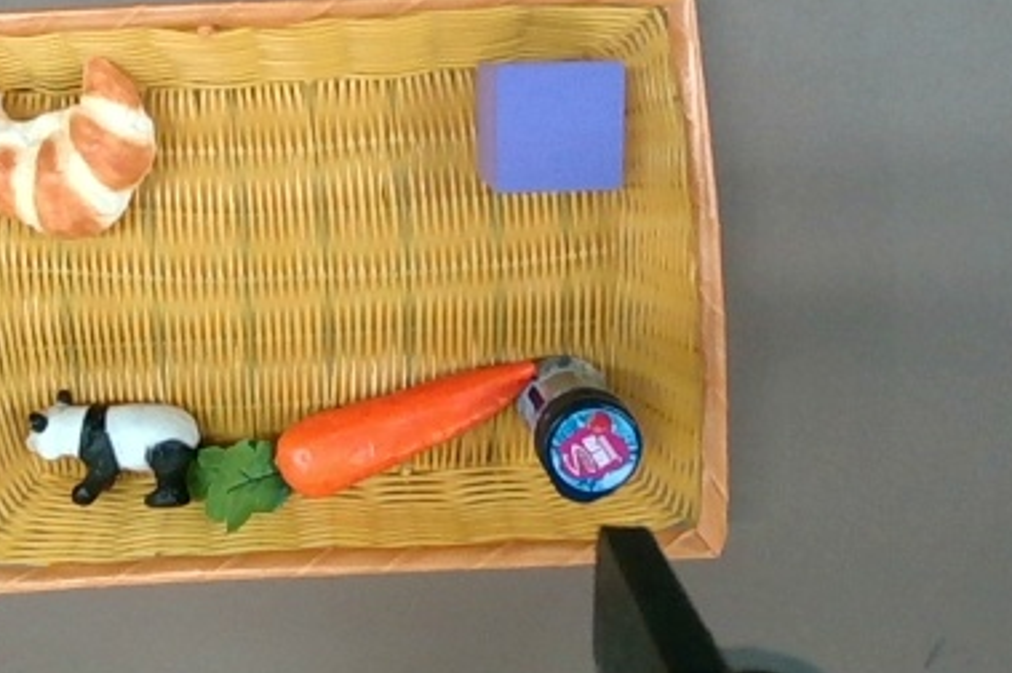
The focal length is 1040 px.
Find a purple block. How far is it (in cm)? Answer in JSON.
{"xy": [551, 118], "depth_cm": 48.6}
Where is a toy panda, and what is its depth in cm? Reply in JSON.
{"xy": [129, 436], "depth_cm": 53.3}
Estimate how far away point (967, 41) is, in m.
0.551
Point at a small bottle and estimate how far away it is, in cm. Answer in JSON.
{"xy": [588, 436], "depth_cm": 47.8}
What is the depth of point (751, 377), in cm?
56.8
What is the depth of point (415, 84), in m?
0.546
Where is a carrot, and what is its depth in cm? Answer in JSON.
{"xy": [343, 444], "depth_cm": 53.3}
